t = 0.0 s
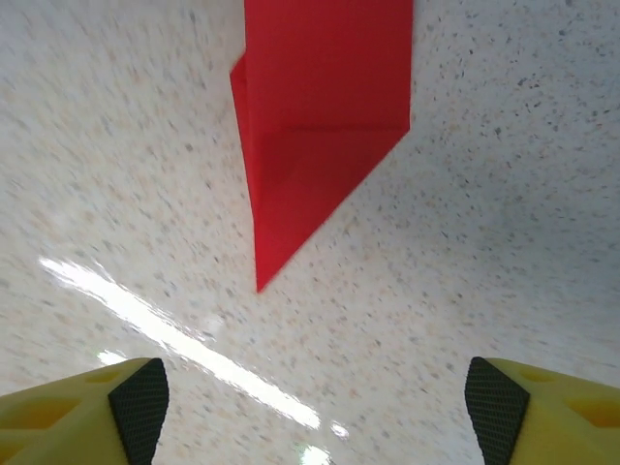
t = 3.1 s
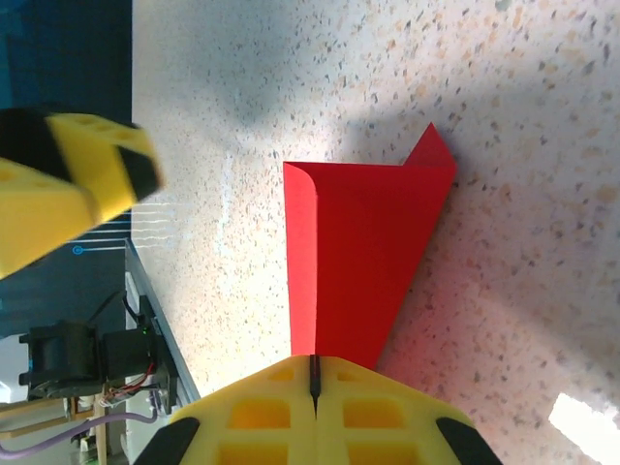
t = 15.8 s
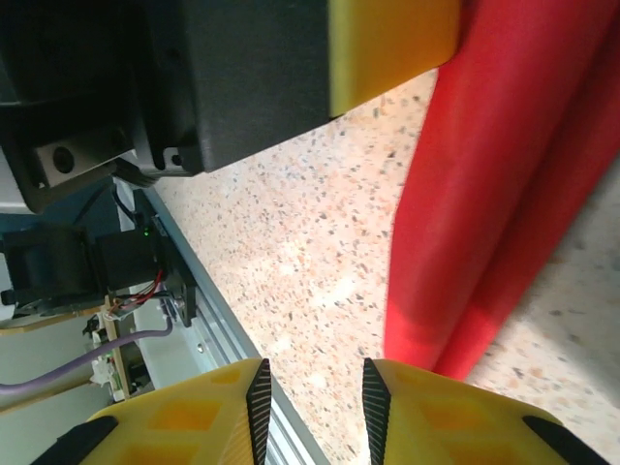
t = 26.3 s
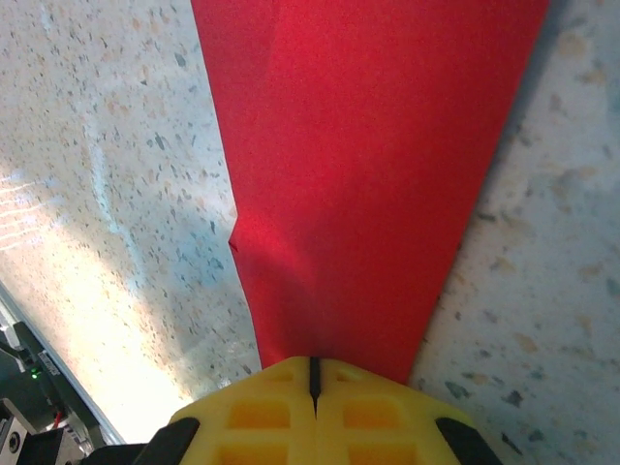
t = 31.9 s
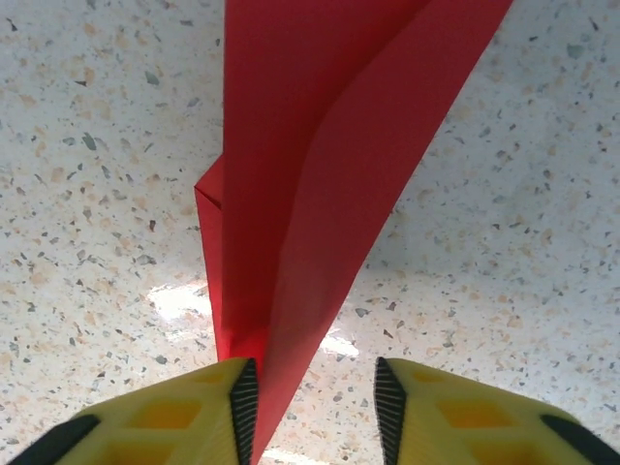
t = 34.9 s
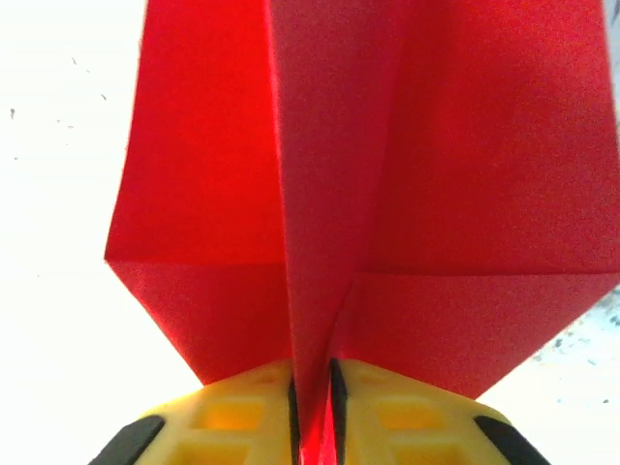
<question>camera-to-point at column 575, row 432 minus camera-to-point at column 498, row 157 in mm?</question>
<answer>24</answer>
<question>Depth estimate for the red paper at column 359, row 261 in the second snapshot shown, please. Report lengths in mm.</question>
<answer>113</answer>
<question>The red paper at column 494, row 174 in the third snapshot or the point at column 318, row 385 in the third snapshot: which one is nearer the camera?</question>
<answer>red paper at column 494, row 174 in the third snapshot</answer>
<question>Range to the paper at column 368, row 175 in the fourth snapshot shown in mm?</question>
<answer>67</answer>
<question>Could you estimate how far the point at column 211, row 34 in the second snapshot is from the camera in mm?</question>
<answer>297</answer>
